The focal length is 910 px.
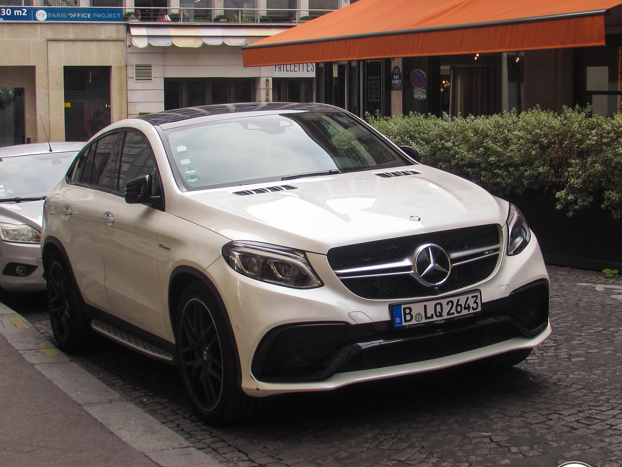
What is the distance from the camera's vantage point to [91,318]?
21.3ft

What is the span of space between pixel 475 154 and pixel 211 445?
6.44 meters

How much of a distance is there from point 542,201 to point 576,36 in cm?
175

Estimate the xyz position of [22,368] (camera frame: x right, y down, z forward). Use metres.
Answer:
(-2.04, 0.95, 6.42)

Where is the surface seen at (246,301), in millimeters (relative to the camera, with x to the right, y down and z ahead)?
(-310, 327, 4407)

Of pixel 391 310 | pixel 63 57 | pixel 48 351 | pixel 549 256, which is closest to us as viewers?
pixel 391 310

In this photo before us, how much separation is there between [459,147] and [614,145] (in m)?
2.23

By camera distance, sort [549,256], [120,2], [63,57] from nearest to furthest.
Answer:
[549,256] < [63,57] < [120,2]

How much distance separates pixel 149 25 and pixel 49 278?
117 feet

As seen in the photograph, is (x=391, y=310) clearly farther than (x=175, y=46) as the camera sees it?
No

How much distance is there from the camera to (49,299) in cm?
722

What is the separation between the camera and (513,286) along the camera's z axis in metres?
4.80

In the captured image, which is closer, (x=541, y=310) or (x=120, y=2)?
(x=541, y=310)

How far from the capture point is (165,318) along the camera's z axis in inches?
205

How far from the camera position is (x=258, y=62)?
51.0 ft

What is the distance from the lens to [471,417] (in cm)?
474

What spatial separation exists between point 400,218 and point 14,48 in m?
38.9

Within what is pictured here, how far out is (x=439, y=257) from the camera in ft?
15.0

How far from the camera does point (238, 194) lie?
5.17m

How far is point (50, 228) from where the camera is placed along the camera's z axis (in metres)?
7.02

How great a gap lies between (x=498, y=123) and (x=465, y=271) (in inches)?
227

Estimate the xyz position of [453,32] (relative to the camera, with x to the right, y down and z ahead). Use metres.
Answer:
(1.79, -2.51, 11.42)

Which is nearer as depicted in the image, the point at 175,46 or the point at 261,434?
the point at 261,434
